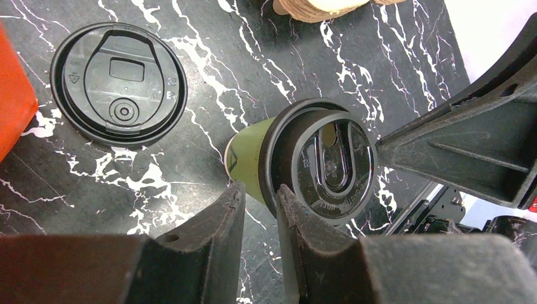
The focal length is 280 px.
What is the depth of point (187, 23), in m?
0.240
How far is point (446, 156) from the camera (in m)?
0.170
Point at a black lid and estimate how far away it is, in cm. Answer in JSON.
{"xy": [118, 78], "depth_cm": 18.3}
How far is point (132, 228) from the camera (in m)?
0.225
